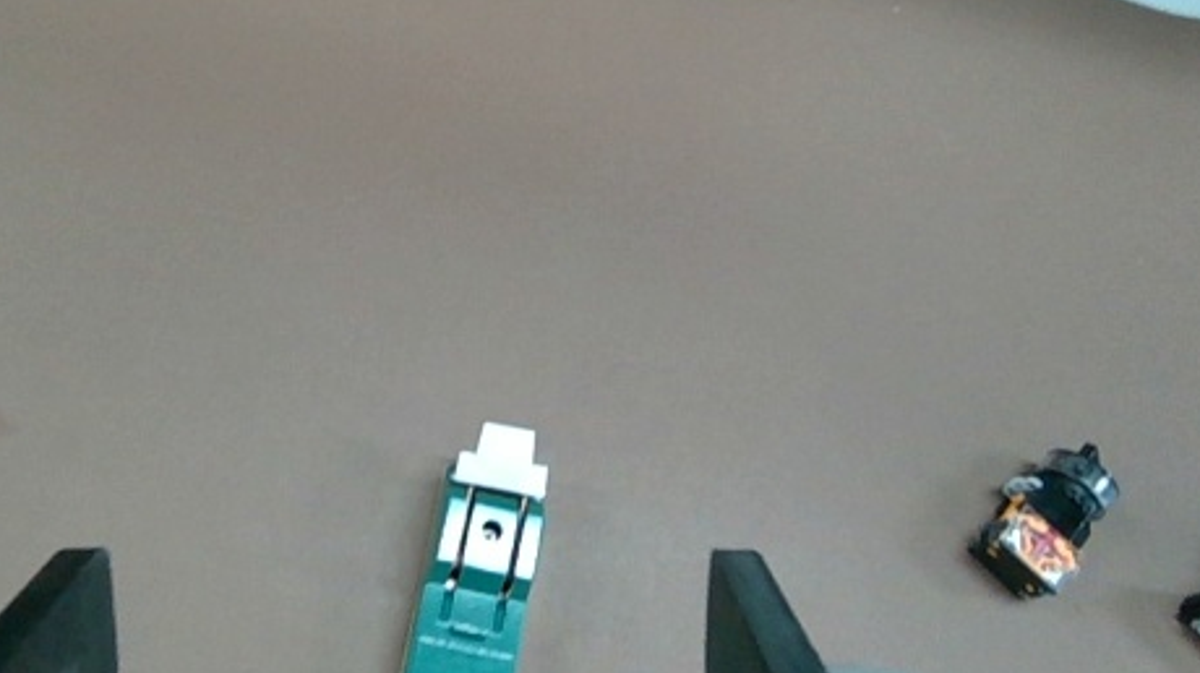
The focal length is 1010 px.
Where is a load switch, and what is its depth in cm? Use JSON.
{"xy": [476, 614], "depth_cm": 40.4}
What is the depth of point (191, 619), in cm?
41.8
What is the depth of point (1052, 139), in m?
0.59
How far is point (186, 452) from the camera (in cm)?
44.8
